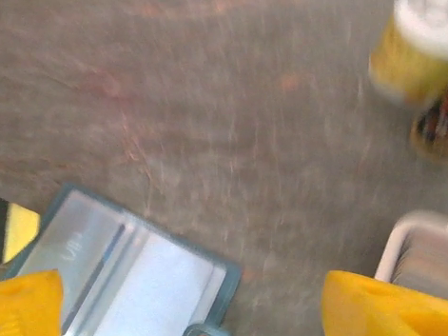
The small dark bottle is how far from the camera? 0.251 m
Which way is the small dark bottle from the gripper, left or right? Right
